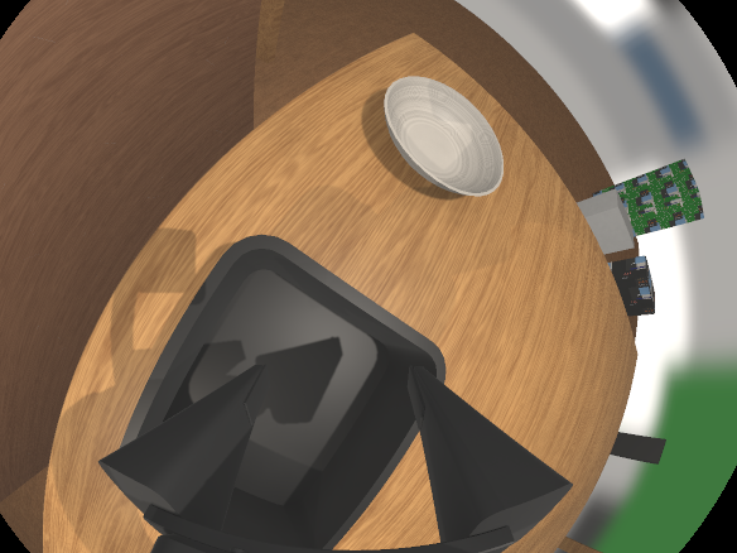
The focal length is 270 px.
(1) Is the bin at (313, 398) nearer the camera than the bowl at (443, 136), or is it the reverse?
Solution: the bin
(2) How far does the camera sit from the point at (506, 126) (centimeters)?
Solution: 33.6 centimeters
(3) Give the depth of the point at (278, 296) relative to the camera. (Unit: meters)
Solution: 0.184 meters
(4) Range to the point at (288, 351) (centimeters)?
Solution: 18.1 centimeters
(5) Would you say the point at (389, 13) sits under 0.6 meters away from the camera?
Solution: no
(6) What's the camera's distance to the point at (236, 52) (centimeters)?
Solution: 41.9 centimeters
